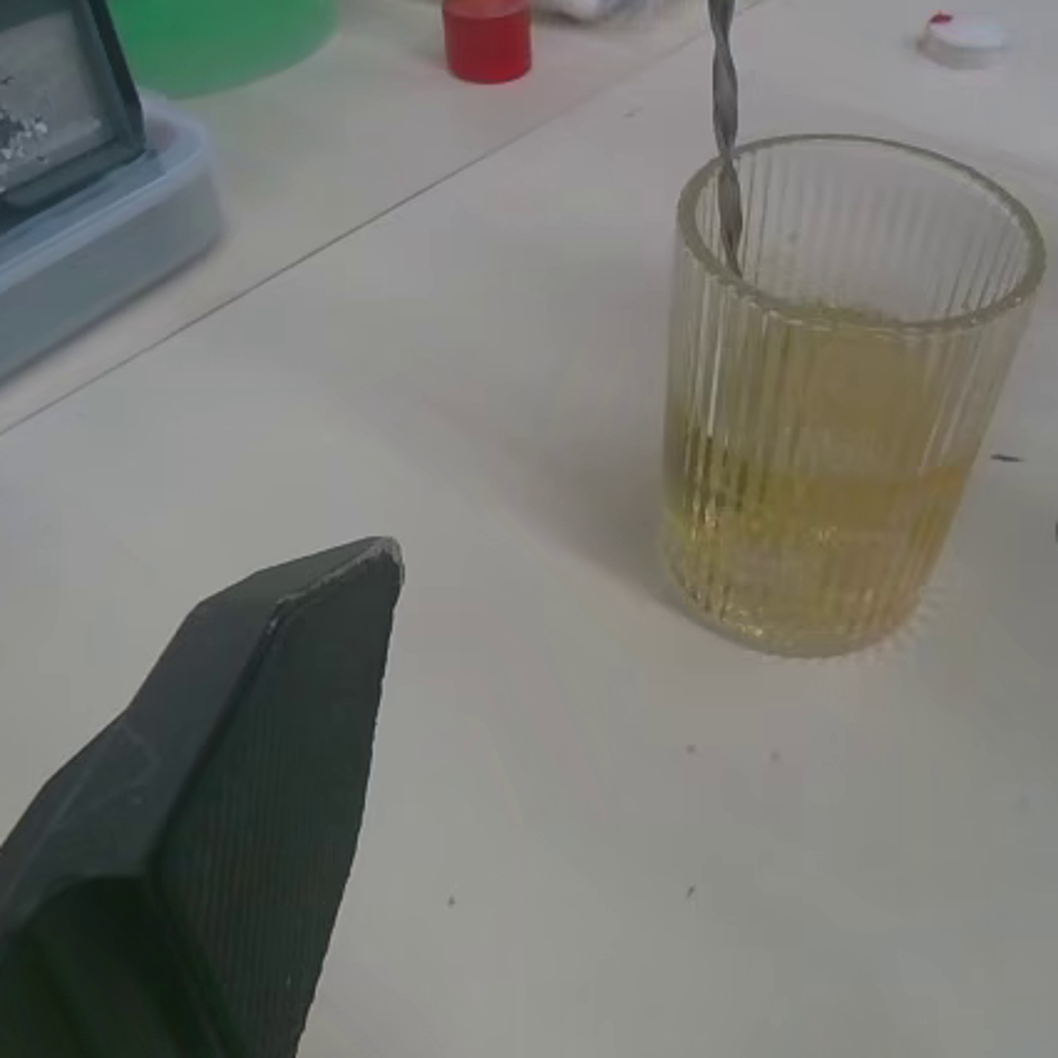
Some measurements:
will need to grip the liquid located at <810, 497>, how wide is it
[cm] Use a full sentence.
The real width of the liquid located at <810, 497> is roughly 6.4 centimetres.
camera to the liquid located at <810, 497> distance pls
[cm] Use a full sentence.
Looking through the camera, the liquid located at <810, 497> is about 19.2 centimetres away.
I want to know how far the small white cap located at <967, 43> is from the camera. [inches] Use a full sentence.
In this image, the depth of the small white cap located at <967, 43> is roughly 17.5 inches.
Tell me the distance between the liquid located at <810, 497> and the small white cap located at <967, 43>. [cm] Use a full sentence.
Between the liquid located at <810, 497> and the small white cap located at <967, 43>, the distance is 34.0 centimetres.
